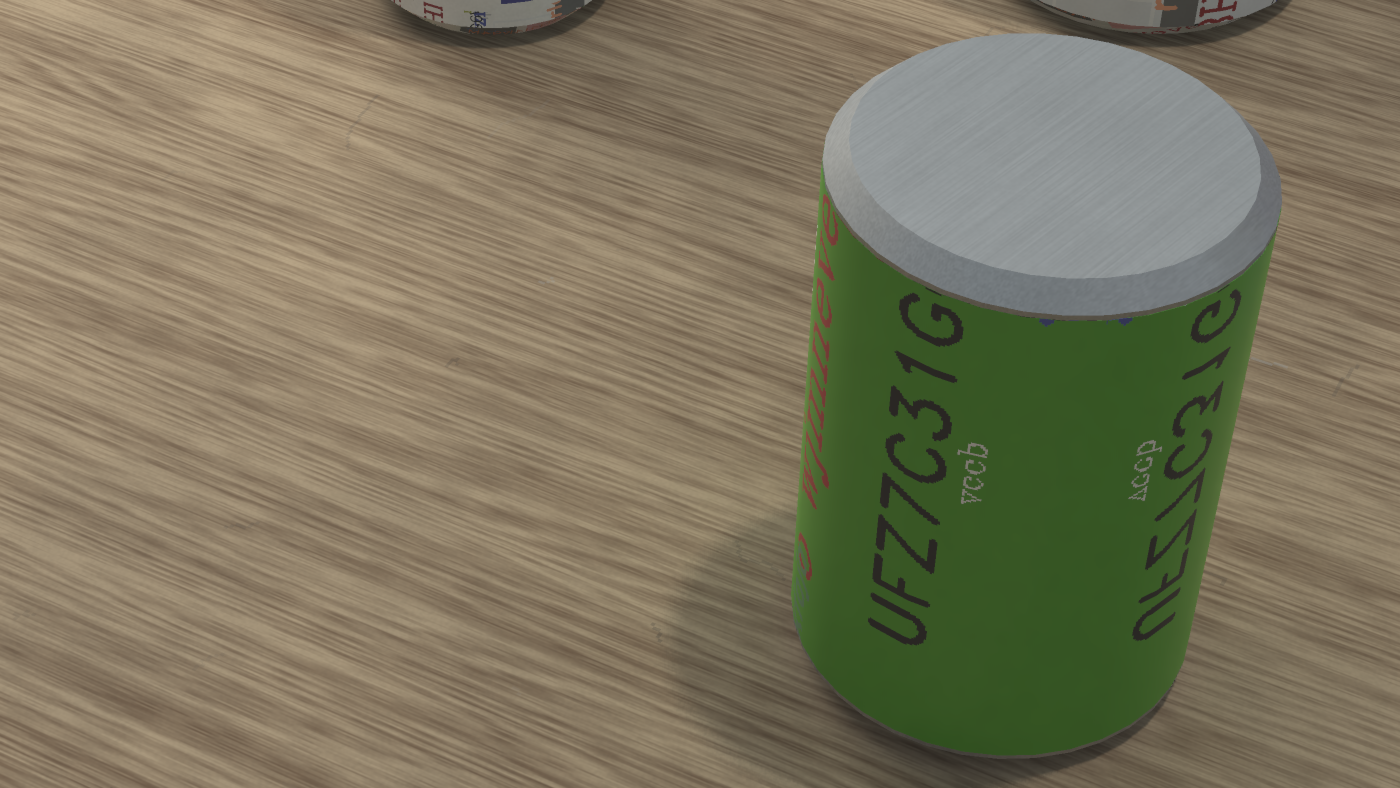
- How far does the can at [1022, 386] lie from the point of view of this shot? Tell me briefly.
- Estimated at 415 mm.
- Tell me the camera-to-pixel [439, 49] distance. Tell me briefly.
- Close to 640 mm.
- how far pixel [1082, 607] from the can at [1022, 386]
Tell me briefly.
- I get 52 mm.
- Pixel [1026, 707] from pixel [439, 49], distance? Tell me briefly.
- Roughly 252 mm in a straight line.
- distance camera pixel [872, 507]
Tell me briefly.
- That's 448 mm.
